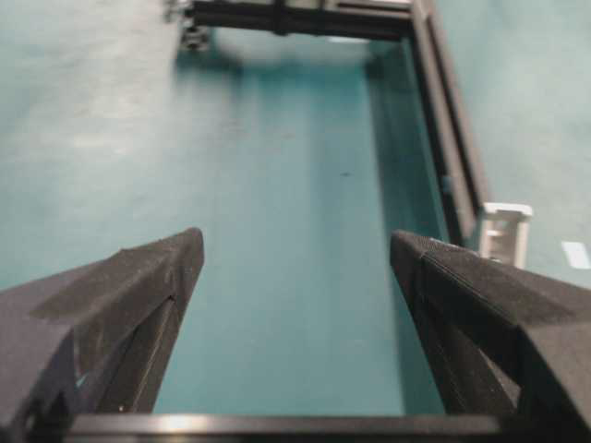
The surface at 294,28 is 22 mm above the table.
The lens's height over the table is 242 mm.
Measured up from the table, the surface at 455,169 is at 38 mm.
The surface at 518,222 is 58 mm above the table.
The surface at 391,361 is 0 mm above the table.
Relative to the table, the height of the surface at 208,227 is 0 mm.
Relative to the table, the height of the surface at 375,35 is 18 mm.
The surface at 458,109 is 36 mm above the table.
